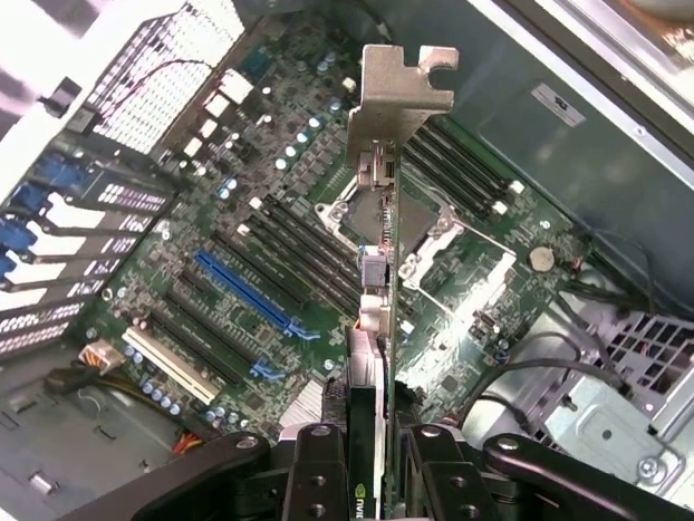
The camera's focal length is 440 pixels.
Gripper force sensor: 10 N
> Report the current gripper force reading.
The gripper force sensor reads 10 N.
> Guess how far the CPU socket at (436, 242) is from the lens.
13.2in
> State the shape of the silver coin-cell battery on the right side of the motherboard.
Round, like a disc.
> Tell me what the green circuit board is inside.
An open metal computer case.
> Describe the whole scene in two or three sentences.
A black gripper holds an expansion card with a metal bracket above the inside of an open computer case. Below it is a green motherboard with memory slots, a blue expansion slot and a cream-coloured one. Cables and perforated metal panels are visible around the edges of the case.
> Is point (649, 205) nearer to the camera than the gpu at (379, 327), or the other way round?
the gpu at (379, 327)
